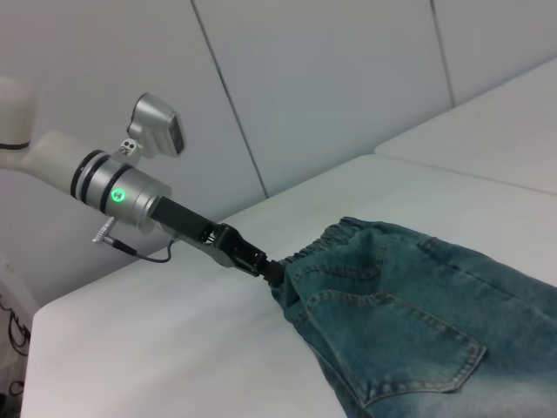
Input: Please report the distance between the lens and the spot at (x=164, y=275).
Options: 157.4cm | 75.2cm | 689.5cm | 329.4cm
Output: 75.2cm
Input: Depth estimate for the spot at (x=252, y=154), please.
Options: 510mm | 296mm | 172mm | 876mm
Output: 876mm
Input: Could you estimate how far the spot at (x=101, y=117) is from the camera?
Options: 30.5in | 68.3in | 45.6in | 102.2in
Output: 30.5in
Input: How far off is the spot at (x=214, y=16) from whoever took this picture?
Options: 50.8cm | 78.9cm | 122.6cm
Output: 78.9cm
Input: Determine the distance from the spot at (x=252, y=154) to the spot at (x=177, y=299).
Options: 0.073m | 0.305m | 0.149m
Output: 0.305m
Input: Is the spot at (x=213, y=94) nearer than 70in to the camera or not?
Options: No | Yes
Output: Yes
